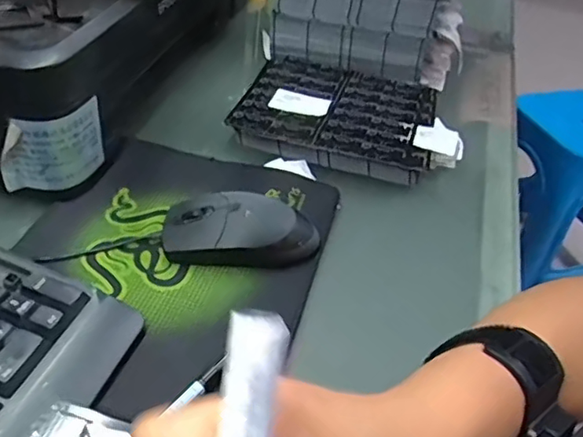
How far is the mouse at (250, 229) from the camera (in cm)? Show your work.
Edge pixels: (162, 226), (319, 234)
Physical size: about 11.4 cm
Apparent size = sqrt((319 - 162)^2 + (234 - 226)^2) = 157 px
Focal length: about 580 px
Depth = focal length * physical size / apparent size = 580 * 11.4 / 157 = 42.1 cm
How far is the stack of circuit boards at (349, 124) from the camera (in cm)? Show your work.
Edge pixels: (232, 108), (460, 159)
Physical size: about 23.4 cm
Apparent size = sqrt((460 - 232)^2 + (159 - 108)^2) = 234 px
Depth = focal length * physical size / apparent size = 580 * 23.4 / 234 = 58.0 cm
